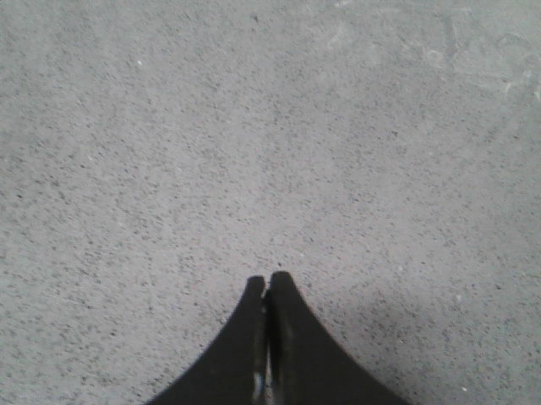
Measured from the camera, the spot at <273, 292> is 10 centimetres away.
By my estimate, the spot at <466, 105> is 43 centimetres from the camera.
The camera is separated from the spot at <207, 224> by 33 centimetres.
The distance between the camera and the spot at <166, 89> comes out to 40 centimetres.
